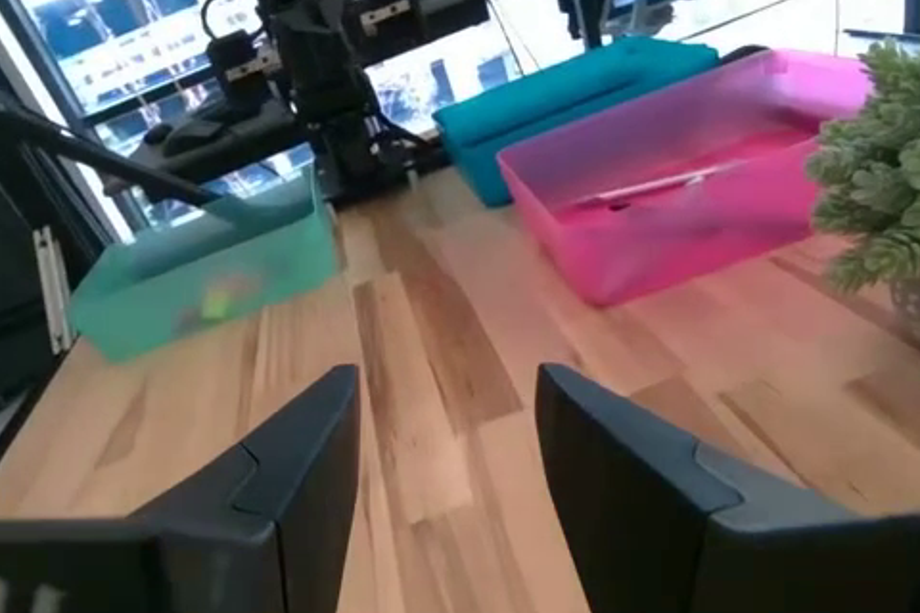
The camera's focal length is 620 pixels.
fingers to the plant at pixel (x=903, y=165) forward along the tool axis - 13.8 centimetres.
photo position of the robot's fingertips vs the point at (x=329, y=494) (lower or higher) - Higher.
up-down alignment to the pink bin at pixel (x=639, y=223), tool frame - Down 4.1 centimetres.
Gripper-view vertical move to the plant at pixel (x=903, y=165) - Up.
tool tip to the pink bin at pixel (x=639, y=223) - 29.8 centimetres.
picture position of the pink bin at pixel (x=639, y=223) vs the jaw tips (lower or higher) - Higher.
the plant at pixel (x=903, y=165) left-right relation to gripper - Right.
